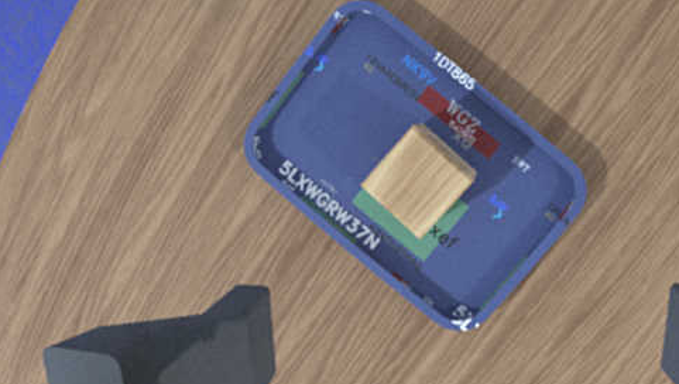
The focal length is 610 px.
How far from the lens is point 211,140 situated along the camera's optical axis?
31.3cm

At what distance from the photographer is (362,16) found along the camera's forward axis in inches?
11.07

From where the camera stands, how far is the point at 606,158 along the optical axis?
0.865 feet

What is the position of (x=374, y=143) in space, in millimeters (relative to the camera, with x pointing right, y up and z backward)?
(17, 23, -288)

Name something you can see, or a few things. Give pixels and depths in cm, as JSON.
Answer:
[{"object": "tray", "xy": [364, 117], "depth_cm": 28.7}, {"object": "cube", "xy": [419, 180], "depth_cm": 25.1}]

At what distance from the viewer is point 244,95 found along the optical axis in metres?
0.305

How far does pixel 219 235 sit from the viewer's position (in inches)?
12.55

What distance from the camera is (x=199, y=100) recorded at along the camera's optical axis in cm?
31.2

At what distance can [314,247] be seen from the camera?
0.306 m

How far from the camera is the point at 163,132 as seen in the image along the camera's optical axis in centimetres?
32.0
